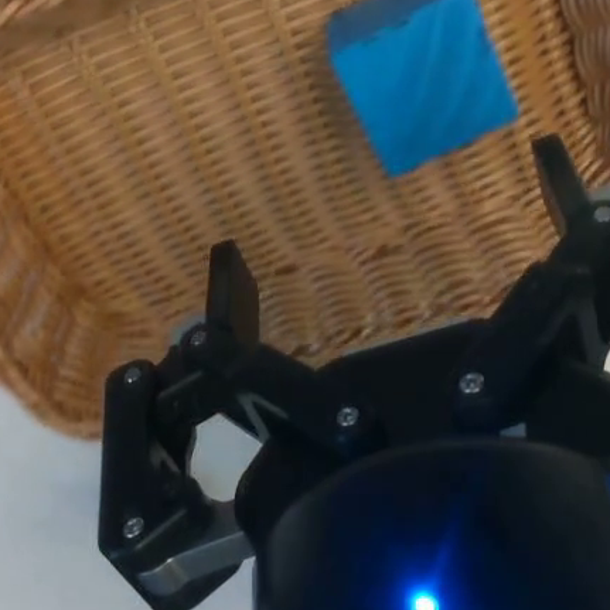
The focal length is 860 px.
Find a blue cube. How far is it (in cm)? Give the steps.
Location: (413, 57)
Opposite edges: (350, 101), (489, 37)
Span in the image = √((489 − 350)² + (101 − 37)²) = 153 px
Physical span ≈ 4.9 cm
Distance from the camera = focal length × physical span / span in the image = 860 × 4.9 / 153 = 27.5 cm
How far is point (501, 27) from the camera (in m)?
0.335
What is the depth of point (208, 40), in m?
0.342
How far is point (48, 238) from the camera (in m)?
0.388
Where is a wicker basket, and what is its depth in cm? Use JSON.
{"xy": [51, 136], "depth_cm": 36.4}
